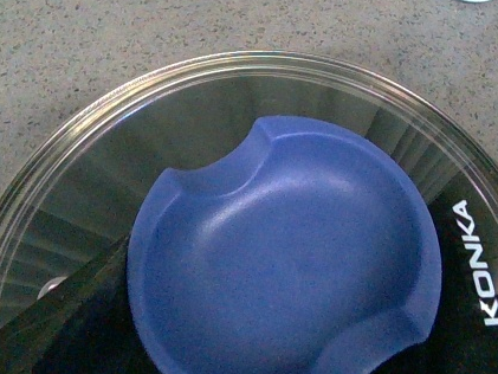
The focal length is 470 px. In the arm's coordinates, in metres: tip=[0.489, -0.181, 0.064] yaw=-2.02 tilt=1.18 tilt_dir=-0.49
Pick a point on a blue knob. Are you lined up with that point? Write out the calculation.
Blue knob: pixel (284, 269)
Where the gripper would land if it went straight down: (336, 244)
Gap right in the picture ≈ -0.010 m
Gap up in the picture ≈ -0.006 m
Picture right, in the arm's axes = (cos(yaw), sin(yaw)) = (cos(-2.02), sin(-2.02)) = (-0.434, -0.901)
Picture up, in the arm's axes = (-sin(yaw), cos(yaw)) = (0.901, -0.434)
Move = gap right × picture right + gap up × picture up = -0.010 × (-0.434, -0.901) + (-0.006) × (0.901, -0.434) = (-0.001, 0.012) m
Target = tip + move = (0.489, -0.181) + (-0.001, 0.012) = (0.488, -0.169) m
Distance to move = √((-0.001)² + 0.012²) = 0.012 m
Lined up (within 0.02 m)? 0.012 < 0.02, so yes
